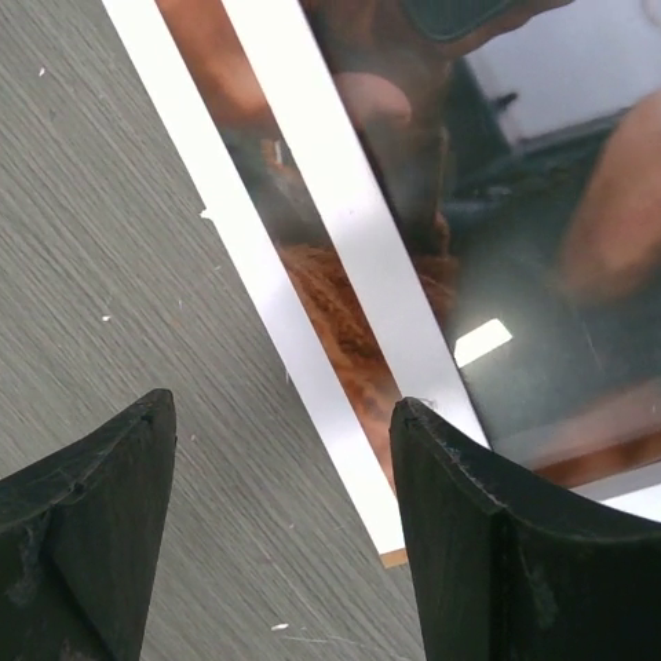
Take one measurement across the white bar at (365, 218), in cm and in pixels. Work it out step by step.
Actual size ≈ 1.9 cm
Edge pixels: (331, 234), (387, 209)
Apparent size = sqrt((387 - 331)^2 + (234 - 209)^2) = 61 px
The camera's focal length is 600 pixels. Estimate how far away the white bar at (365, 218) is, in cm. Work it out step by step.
Distance from the camera = focal length * actual size / apparent size = 600 * 1.9 / 61 = 18.7 cm
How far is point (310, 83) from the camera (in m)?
0.18
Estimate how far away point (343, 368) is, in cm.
22.4
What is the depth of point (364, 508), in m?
0.24
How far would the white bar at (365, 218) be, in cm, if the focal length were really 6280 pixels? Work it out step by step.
Distance from the camera = focal length * actual size / apparent size = 6280 * 1.9 / 61 = 195.6 cm
